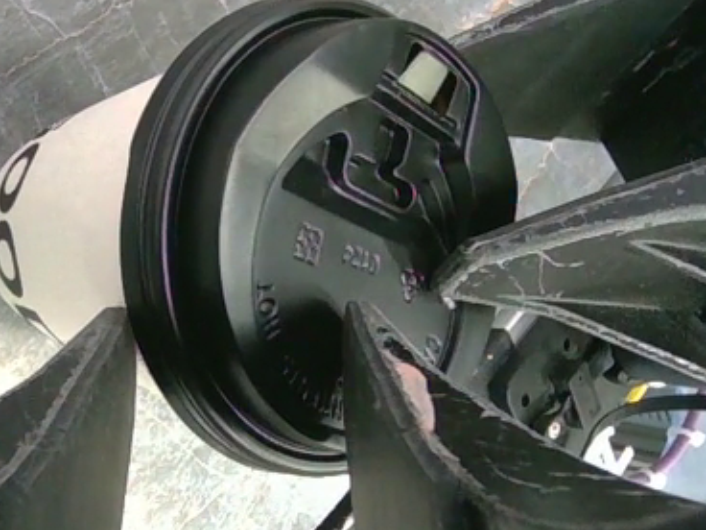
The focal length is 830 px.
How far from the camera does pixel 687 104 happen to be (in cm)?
21.4

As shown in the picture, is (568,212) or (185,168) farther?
(568,212)

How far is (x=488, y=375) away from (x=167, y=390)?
259 mm

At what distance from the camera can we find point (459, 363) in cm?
17.2

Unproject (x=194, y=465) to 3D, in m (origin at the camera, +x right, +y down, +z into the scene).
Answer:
(-0.052, 0.065, 0.268)

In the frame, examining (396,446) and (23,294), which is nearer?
(396,446)

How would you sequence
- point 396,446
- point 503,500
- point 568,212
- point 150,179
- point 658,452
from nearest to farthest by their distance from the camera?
1. point 503,500
2. point 396,446
3. point 150,179
4. point 568,212
5. point 658,452

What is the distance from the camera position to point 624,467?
0.472 meters

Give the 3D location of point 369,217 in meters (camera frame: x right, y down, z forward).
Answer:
(0.003, -0.009, 0.153)

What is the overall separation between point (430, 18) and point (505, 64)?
166 mm

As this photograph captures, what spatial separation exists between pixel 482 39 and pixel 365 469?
10.6 centimetres

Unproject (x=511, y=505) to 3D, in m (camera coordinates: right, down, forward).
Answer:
(0.012, 0.019, 0.067)

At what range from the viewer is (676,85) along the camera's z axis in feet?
0.701

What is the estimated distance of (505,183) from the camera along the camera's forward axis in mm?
174

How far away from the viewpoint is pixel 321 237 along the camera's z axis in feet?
0.474

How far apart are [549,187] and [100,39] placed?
0.799ft

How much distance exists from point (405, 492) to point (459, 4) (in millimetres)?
307

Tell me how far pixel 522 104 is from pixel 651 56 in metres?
0.031

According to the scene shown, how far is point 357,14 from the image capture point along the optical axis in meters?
0.151

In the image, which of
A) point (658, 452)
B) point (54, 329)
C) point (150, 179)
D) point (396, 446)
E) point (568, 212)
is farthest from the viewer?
point (658, 452)

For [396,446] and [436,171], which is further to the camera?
[436,171]

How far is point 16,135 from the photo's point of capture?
21.9 centimetres

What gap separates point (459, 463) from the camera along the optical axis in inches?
3.28
